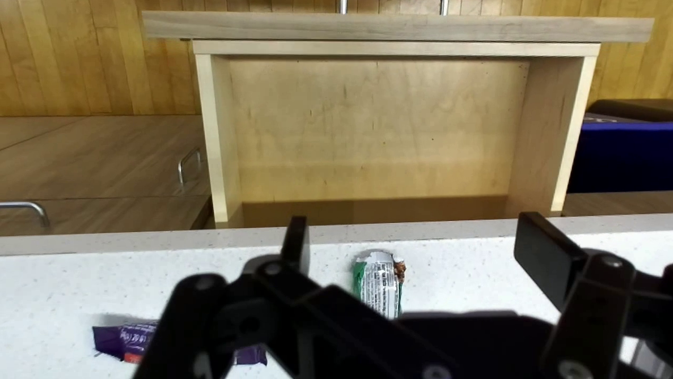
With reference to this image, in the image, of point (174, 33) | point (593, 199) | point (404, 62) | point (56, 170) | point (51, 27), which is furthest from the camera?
point (51, 27)

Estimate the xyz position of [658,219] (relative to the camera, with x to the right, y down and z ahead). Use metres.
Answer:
(0.316, 0.029, 0.377)

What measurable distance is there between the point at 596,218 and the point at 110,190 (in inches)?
23.20

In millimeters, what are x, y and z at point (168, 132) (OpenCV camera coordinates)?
(-369, -125, 852)

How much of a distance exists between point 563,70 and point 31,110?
129.1cm

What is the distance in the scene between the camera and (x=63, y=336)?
35.1 centimetres

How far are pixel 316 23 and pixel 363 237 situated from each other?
0.609ft

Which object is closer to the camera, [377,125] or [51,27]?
[377,125]

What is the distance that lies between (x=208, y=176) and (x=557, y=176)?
0.463 m

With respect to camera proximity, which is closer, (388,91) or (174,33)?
(174,33)

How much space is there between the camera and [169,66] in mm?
1073

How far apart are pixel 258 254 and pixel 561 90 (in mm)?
342

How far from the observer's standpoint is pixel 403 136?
466 millimetres

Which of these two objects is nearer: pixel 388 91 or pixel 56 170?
pixel 388 91

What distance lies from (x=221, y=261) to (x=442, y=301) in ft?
0.679

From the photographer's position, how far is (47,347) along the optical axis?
1.161 ft

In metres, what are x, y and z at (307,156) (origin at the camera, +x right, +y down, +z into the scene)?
(-0.034, -0.039, 0.467)

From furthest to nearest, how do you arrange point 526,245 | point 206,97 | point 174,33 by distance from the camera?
point 206,97, point 174,33, point 526,245

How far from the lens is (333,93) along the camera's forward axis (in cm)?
44.2

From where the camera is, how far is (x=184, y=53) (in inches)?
41.86

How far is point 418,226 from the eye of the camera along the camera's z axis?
0.367m

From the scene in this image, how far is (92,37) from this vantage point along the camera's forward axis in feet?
3.395

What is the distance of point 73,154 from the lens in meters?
0.701
